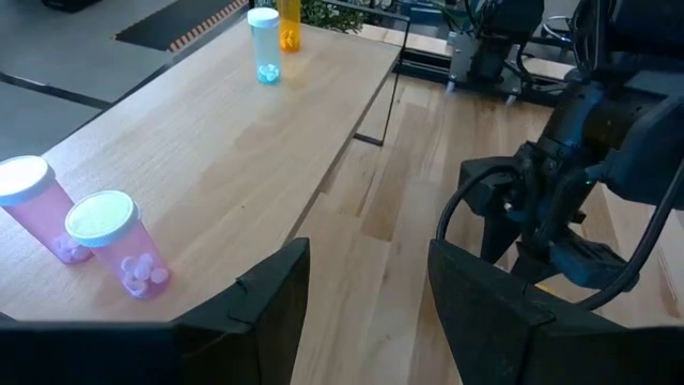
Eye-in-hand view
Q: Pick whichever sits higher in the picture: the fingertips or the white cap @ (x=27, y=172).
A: the white cap @ (x=27, y=172)
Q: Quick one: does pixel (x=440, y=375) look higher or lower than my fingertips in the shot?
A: lower
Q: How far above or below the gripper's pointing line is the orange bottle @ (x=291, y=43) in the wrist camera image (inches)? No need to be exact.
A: 3 up
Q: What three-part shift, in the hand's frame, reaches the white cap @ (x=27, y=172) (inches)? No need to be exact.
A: 6 left, 0 up, 2 forward
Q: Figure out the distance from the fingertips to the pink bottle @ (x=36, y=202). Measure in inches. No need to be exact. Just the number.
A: 6
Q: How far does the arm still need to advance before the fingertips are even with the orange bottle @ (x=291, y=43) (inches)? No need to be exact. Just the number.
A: 12
